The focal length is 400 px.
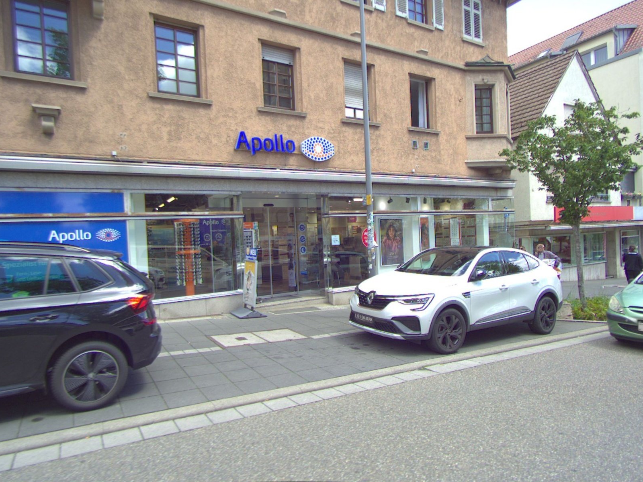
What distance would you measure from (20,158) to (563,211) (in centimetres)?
1187

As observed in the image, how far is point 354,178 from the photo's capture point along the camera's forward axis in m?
10.6

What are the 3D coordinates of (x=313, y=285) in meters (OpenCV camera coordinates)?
(-0.25, 1.26, 11.55)

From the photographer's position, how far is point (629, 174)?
23597 millimetres

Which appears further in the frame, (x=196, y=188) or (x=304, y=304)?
(x=304, y=304)

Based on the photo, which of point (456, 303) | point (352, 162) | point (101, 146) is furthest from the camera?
point (352, 162)

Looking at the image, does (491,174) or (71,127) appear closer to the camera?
(71,127)

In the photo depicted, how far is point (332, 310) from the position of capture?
911 cm

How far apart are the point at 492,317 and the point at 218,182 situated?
239 inches

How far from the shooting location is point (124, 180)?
7.70m

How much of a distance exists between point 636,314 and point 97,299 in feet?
26.3

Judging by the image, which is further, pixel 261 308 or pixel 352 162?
pixel 352 162

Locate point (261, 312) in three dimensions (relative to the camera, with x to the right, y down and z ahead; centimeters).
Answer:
(-132, 150, 853)

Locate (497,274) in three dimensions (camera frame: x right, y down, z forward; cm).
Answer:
(293, 55, 680)

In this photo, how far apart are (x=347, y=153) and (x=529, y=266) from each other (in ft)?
17.3

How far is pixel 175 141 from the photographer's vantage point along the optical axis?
826cm

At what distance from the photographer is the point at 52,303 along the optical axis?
11.3 ft

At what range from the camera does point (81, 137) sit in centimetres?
727

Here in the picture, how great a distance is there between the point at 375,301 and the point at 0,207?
659cm

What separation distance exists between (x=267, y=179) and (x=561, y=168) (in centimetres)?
730

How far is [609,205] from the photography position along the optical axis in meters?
20.0

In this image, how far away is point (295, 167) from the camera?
9673mm

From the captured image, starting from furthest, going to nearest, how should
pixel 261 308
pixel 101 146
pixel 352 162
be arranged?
pixel 352 162, pixel 261 308, pixel 101 146
